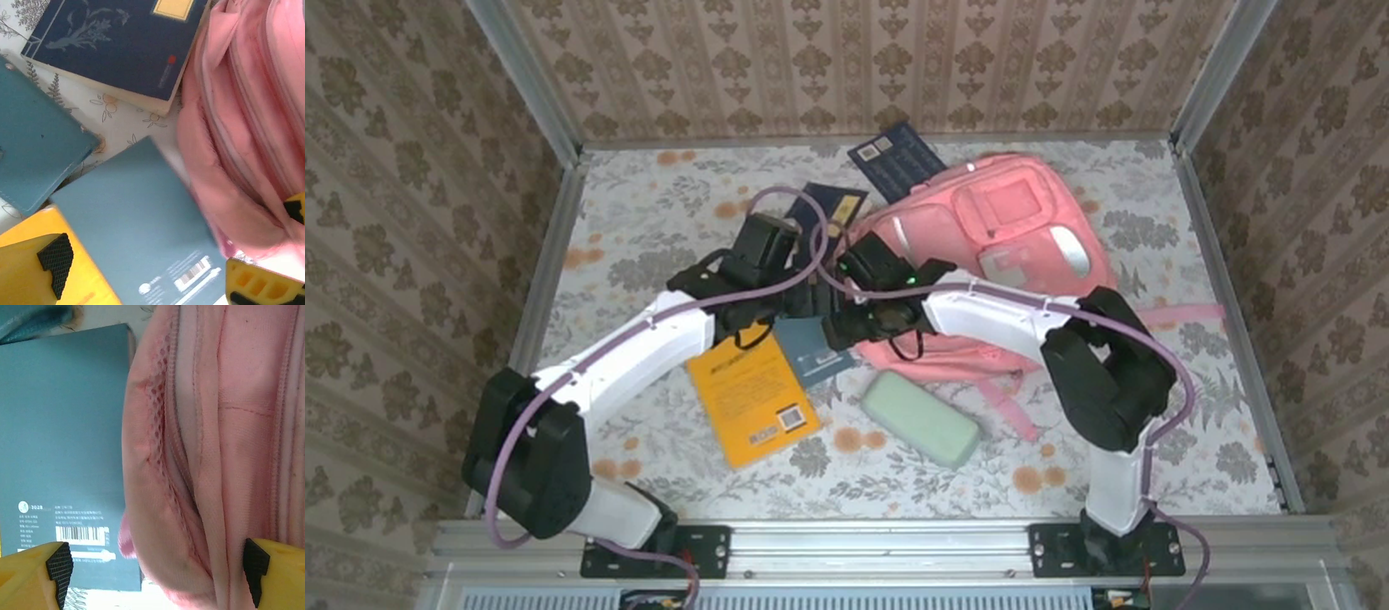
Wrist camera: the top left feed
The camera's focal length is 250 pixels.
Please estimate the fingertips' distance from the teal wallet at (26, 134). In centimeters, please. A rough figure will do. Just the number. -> 16
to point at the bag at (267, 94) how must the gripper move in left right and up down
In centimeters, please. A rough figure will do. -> right by 6 / up by 3
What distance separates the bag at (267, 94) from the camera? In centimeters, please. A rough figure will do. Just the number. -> 20
